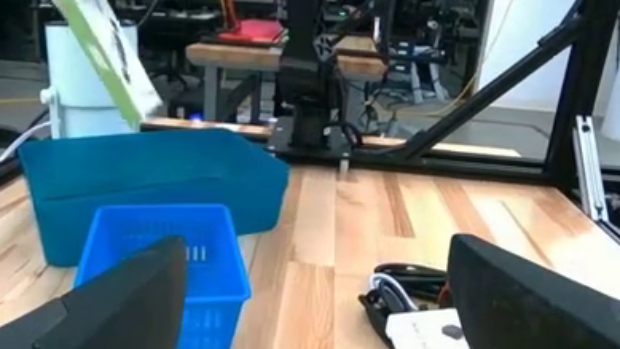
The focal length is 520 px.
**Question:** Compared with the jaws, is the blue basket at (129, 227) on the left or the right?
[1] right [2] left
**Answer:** 2

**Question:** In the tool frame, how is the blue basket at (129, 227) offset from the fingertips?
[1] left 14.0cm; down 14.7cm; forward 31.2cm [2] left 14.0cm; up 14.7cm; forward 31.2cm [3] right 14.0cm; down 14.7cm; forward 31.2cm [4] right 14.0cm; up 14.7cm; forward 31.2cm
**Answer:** 1

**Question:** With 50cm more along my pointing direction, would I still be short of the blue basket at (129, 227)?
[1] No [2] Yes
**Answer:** 1

